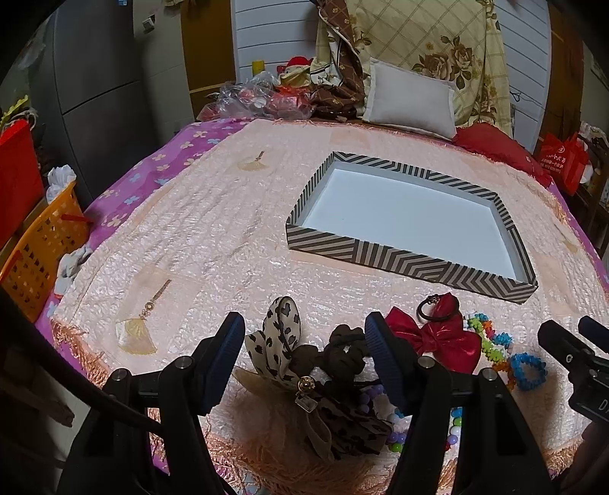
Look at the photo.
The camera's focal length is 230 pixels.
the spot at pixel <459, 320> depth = 185 mm
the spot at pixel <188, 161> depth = 499 mm
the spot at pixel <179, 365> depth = 69 mm
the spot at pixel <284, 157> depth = 467 mm
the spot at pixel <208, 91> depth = 1033 mm
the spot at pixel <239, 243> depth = 289 mm
